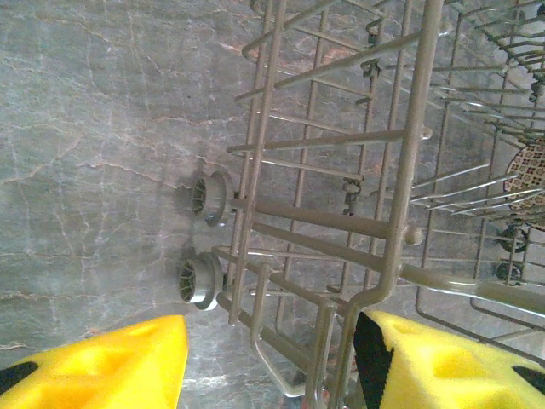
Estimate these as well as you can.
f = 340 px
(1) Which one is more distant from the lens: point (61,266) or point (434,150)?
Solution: point (434,150)
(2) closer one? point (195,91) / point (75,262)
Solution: point (75,262)
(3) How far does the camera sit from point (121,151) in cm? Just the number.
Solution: 19.8
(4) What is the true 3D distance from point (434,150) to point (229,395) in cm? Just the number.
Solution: 32.4
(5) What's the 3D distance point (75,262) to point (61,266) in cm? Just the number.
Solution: 0.7
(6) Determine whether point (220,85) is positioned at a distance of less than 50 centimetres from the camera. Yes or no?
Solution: yes
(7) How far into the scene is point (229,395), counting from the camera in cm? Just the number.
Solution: 25.1
